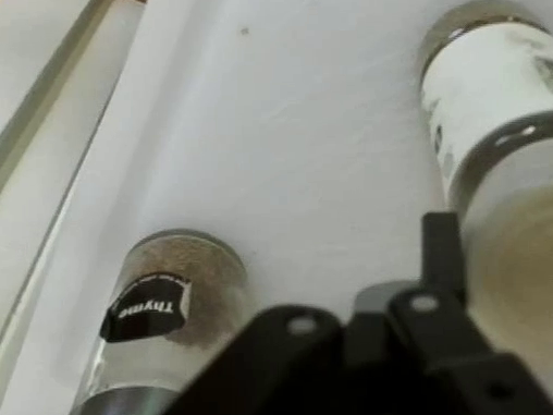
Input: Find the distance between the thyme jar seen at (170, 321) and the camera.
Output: Close to 24.0 centimeters.
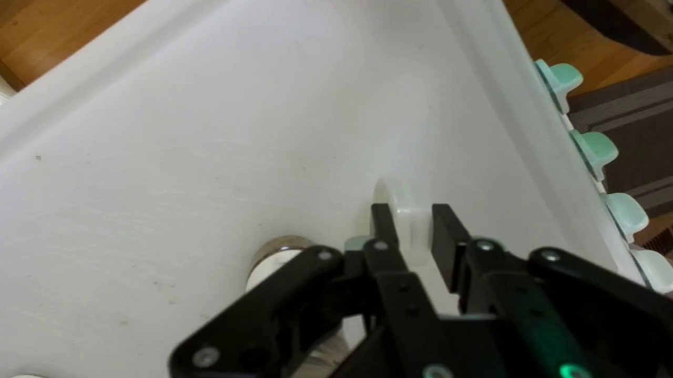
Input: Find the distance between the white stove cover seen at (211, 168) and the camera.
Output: Close to 20.2 centimeters.
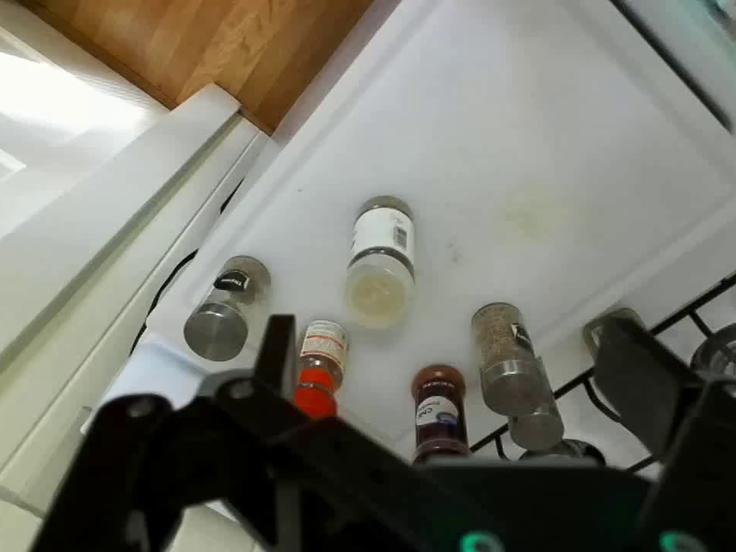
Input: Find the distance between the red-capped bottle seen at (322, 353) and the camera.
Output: Close to 45.0 centimeters.
